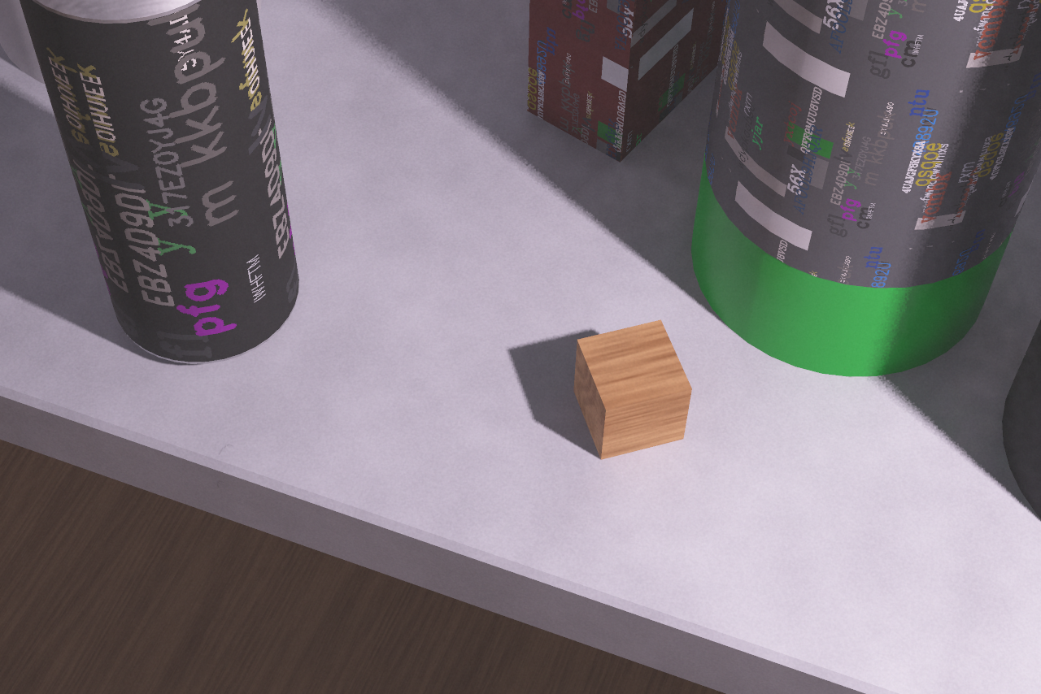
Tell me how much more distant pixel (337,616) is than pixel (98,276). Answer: 64.4 cm
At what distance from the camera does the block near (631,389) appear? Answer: 42.2 cm
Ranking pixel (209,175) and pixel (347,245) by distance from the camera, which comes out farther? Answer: pixel (347,245)
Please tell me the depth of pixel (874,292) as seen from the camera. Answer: 42.4 cm
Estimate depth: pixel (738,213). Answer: 43.0 cm
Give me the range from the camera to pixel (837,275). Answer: 42.1 cm
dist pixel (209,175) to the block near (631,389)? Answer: 12.1 cm
